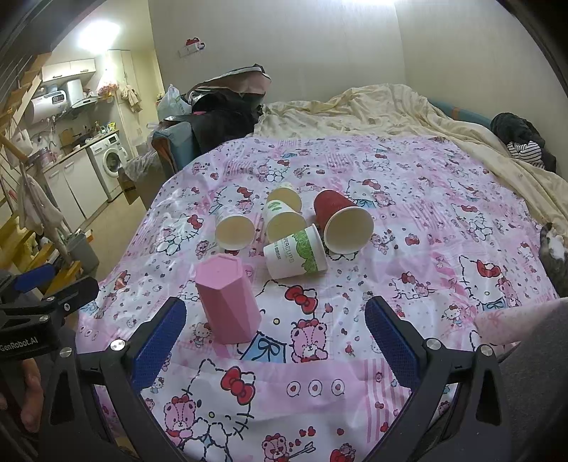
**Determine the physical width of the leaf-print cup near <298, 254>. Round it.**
A gripper closing on the leaf-print cup near <298, 254> needs an opening of about 6 cm.

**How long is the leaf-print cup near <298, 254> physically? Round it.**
The real-world length of the leaf-print cup near <298, 254> comes to approximately 8 cm.

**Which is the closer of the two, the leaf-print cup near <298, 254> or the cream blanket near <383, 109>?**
Of the two, the leaf-print cup near <298, 254> and the cream blanket near <383, 109>, the one nearest the camera is the leaf-print cup.

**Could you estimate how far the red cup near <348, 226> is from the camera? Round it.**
The depth of the red cup near <348, 226> is 33 cm.

